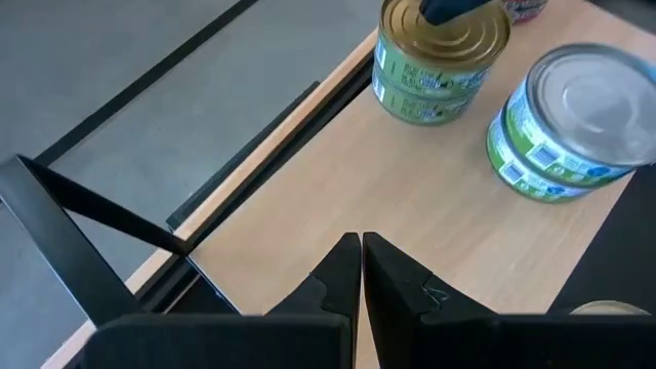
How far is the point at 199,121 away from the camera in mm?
1270

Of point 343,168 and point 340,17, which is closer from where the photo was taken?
point 343,168

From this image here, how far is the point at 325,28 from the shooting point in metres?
1.427

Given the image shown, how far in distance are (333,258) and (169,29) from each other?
170.3cm

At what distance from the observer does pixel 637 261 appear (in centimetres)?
25.5

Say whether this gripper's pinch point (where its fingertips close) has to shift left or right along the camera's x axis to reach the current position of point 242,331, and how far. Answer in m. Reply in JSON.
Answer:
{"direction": "left", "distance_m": 0.019}

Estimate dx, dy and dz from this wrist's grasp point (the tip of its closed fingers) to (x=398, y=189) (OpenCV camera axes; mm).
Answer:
(39, -18, 131)

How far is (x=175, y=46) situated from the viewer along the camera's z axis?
4.641 ft

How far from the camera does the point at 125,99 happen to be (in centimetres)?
131.8

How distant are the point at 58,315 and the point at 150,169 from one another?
0.527 m

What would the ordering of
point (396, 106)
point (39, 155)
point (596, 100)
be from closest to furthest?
point (596, 100), point (396, 106), point (39, 155)

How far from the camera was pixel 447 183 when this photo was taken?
242 millimetres

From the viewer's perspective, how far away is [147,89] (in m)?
1.332

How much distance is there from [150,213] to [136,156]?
9.54 inches

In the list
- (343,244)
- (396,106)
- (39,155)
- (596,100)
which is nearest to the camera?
(343,244)

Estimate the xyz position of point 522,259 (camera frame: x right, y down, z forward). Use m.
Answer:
(0.128, 0.048, 0.221)

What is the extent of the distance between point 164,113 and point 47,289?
70.6 centimetres

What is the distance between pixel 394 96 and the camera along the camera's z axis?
238mm

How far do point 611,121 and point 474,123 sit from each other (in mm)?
90

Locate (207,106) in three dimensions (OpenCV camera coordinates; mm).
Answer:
(-483, -320, 1296)

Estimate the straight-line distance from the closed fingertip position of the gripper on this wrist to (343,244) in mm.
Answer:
16

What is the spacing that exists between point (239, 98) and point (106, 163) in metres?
0.543

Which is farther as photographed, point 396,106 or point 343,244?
point 396,106

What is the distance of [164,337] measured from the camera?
0.035 meters

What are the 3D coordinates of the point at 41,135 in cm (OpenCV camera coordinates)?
(-111.0, -19.9, 125.8)

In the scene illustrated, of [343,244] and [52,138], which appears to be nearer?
[343,244]

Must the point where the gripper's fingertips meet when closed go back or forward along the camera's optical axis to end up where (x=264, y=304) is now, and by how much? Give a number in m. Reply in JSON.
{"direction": "forward", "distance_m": 0.104}
